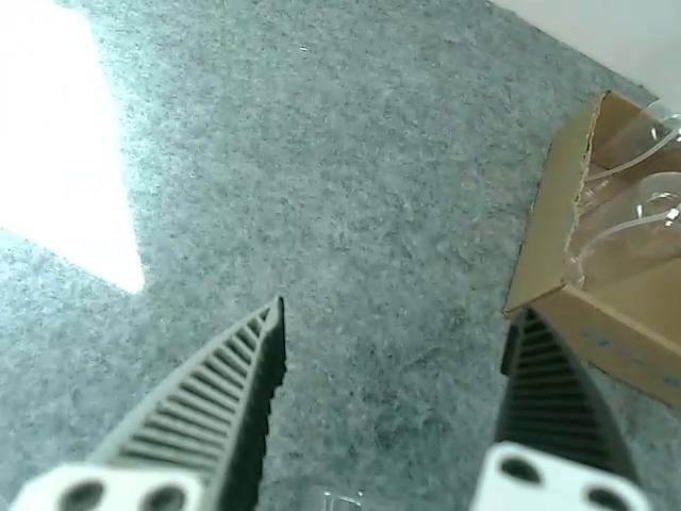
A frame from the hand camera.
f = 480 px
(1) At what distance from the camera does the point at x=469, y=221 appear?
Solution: The z-distance from the camera to the point at x=469, y=221 is 276 millimeters.
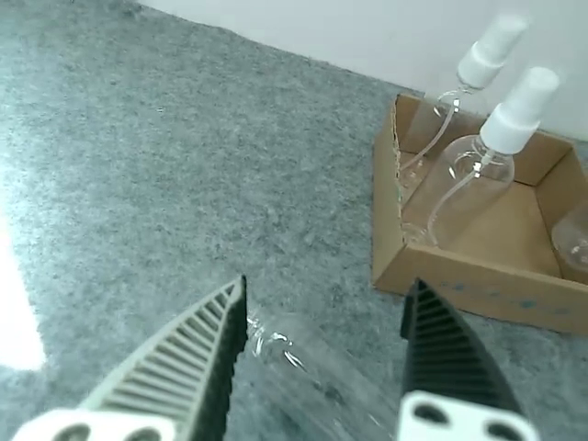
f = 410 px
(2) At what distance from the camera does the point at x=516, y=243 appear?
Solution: The z-distance from the camera to the point at x=516, y=243 is 390 millimeters.
